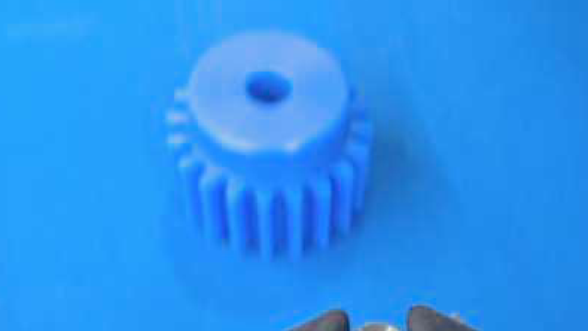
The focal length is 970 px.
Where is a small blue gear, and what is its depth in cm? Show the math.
Position in the image: (267, 123)
Edges: (269, 32), (269, 255)
Apparent span = 255 - 32 = 223 px
True span ≈ 6.9 cm
Distance = focal length × true span / apparent span = 970 × 6.9 / 223 = 30.0 cm
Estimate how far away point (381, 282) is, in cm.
30.9
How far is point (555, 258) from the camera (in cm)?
31.8
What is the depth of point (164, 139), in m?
0.336
